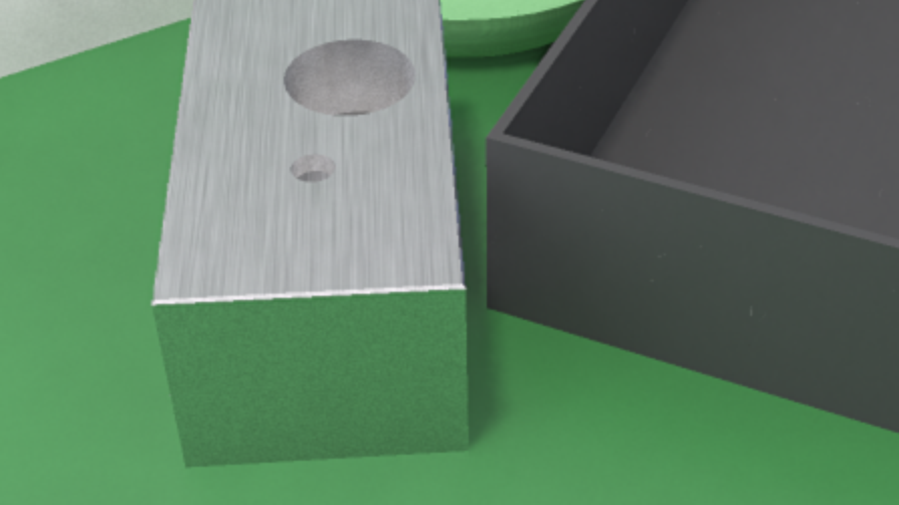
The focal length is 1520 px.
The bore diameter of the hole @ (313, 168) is 0.008 m.
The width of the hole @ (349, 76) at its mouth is 0.025 m.
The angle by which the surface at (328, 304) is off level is 89 degrees.
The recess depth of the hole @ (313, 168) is 0.004 m.
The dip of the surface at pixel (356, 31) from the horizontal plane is 3 degrees.
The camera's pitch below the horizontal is 42 degrees.
